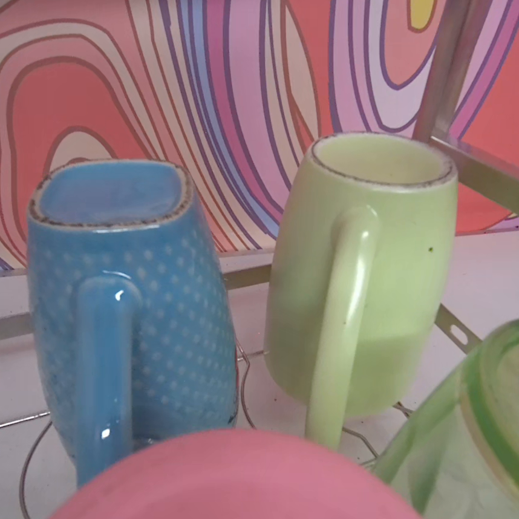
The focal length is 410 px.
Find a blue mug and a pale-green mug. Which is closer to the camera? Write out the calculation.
Blue mug: pixel (129, 299), depth: about 11.8 cm
Pale-green mug: pixel (368, 223), depth: about 14.3 cm
Depths: 11.8 < 14.3
Closer: blue mug
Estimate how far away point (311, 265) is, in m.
0.160
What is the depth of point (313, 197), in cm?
15.7
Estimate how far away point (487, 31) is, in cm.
36.9
